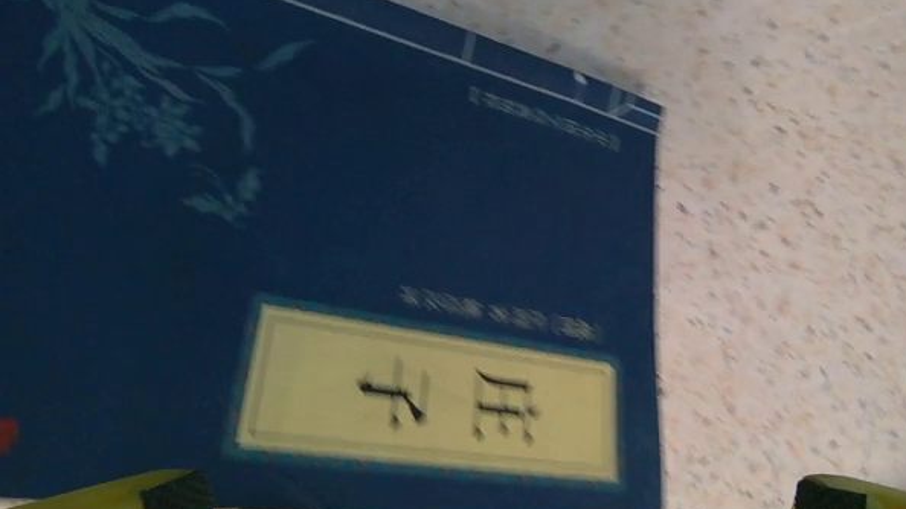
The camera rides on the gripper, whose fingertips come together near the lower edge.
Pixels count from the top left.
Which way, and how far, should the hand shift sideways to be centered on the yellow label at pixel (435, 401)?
Something like 0.014 m to the left.

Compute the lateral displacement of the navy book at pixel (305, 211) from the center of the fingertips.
Just about 0.046 m to the left.

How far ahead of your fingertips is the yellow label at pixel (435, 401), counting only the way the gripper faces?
Close to 0.043 m.

